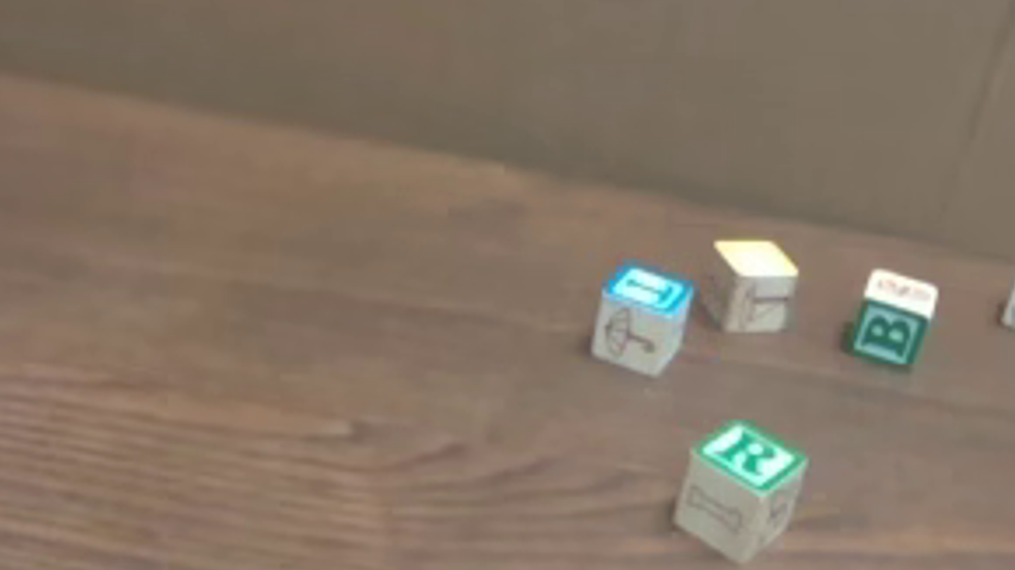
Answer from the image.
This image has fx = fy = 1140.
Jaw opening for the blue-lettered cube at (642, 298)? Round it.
Roughly 3 cm.

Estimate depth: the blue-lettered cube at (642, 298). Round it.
45 cm or so.

